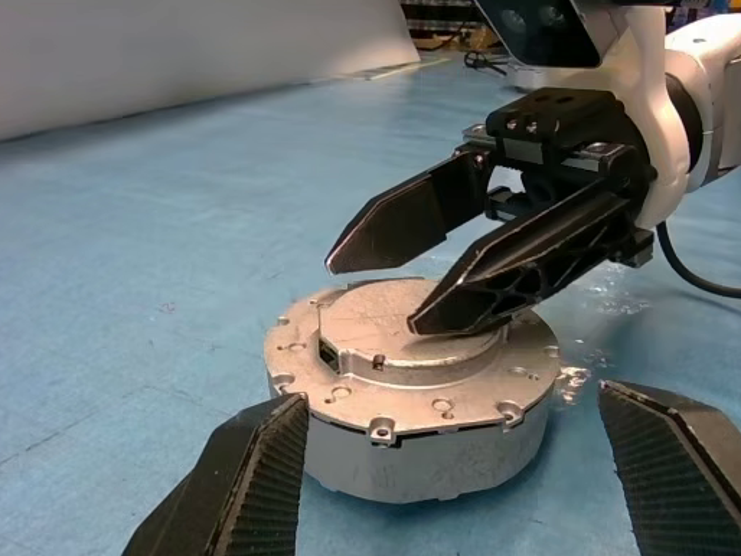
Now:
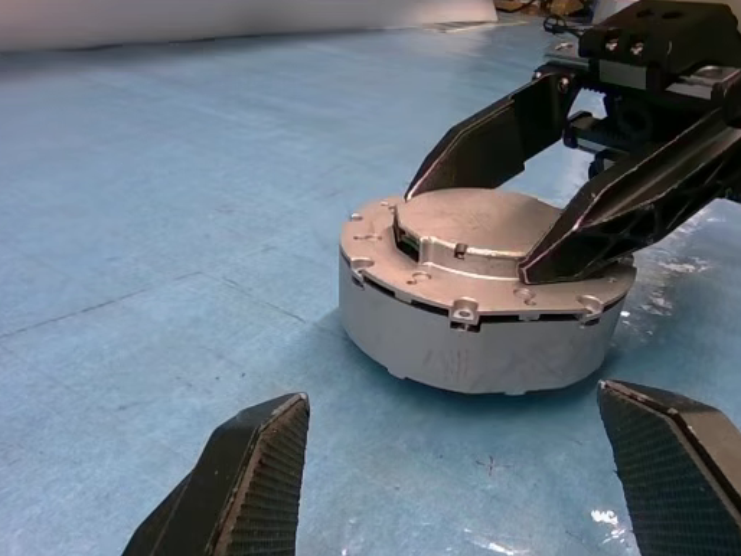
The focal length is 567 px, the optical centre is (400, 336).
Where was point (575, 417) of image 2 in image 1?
[531, 496]
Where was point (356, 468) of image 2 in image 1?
out of view
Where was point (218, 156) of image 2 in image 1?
[154, 247]
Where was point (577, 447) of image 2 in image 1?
[540, 528]
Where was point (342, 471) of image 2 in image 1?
out of view
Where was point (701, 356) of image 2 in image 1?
hidden
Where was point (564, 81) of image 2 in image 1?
[478, 158]
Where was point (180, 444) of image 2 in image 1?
out of view
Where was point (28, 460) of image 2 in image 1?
out of view
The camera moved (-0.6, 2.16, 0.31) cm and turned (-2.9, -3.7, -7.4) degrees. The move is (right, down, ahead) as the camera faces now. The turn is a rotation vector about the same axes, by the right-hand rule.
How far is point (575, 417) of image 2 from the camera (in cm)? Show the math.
Same point in image 1: (531, 496)
Lens distortion: small
With the camera's turn undone = (531, 496) rotated by (2.9, 3.7, 7.4) degrees = (548, 486)
Parallax in y = 486 − 417 = 69 px
Pixels from centre = 486 − 336 = 150 px
Depth = (focal length × move down − pixels from centre × move ahead) / parallax = (567 × 2.16 − 150 × 0.31) / 69 = (1224.72 − 46.5) / 69 = 1178.22 / 69 = 17.1 cm
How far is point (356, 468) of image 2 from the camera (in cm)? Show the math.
Same point in image 1: out of view, so can't triangulate
Depth by eye ≈ 14.7 cm
